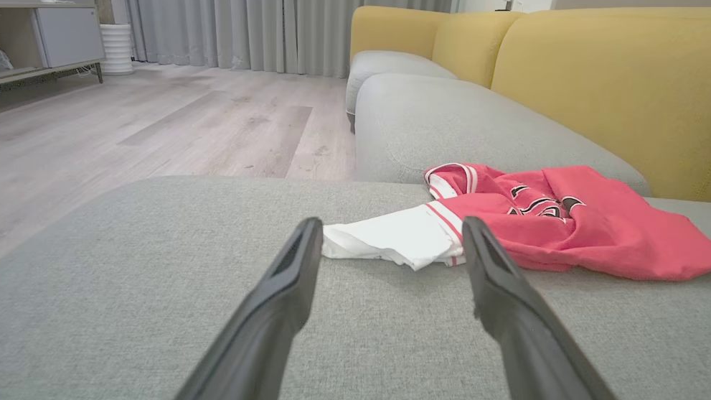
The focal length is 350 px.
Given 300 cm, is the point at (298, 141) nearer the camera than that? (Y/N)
Y

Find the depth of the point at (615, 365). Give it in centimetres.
Estimated at 19.5 cm.

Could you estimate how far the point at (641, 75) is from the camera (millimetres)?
I'd estimate 722 mm.

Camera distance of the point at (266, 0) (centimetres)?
That's 326.3 cm.

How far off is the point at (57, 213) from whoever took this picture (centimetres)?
The camera is 102.2 cm from the point at (57, 213).

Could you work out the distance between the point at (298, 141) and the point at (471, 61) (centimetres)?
I get 97.2 cm.

